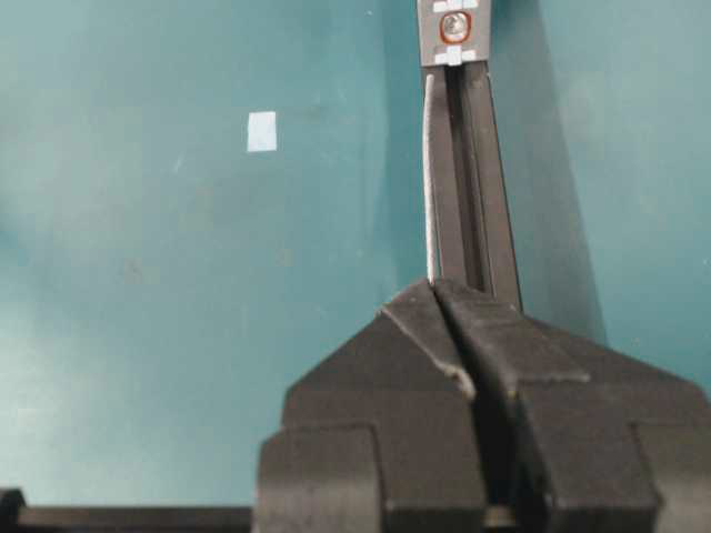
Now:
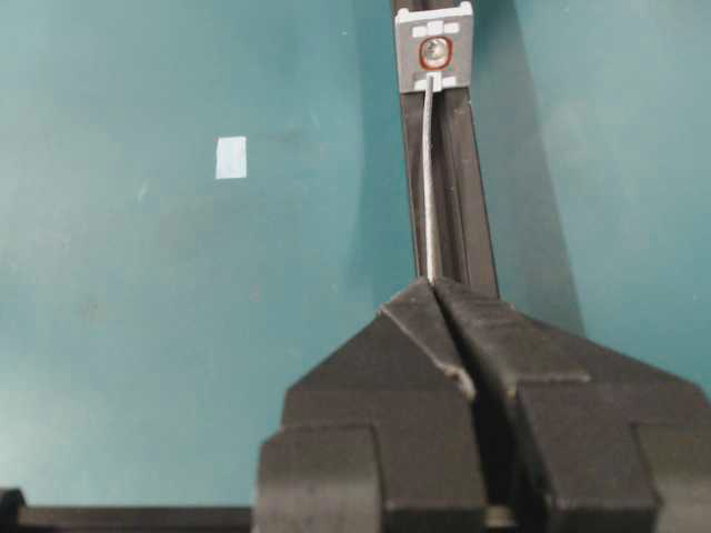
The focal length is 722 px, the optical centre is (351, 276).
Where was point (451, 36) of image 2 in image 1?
[470, 10]
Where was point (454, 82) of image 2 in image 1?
[473, 56]
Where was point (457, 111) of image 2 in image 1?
[475, 83]
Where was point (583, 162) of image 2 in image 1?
[599, 133]
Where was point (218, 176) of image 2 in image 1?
[249, 148]
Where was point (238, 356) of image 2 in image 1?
[268, 317]
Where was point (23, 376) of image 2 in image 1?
[69, 335]
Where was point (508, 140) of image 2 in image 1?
[526, 112]
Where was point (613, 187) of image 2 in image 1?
[628, 156]
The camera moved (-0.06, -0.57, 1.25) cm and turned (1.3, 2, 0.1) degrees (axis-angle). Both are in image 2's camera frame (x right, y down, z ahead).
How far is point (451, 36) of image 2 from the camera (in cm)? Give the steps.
Match in image 1: (470, 10)
Lens distortion: small
With the camera's turn undone = (470, 10) rotated by (-1.3, -2, -0.1) degrees = (443, 30)
Parallax in x = 443 - 451 = -8 px, too small to triangulate
Depth by eye ≈ 19.0 cm
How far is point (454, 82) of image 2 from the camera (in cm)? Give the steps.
Match in image 1: (473, 56)
Lens distortion: small
With the camera's turn undone = (473, 56) rotated by (-1.3, -2, -0.1) degrees = (446, 75)
Parallax in x = 446 - 454 = -8 px, too small to triangulate
Depth by eye ≈ 20.6 cm
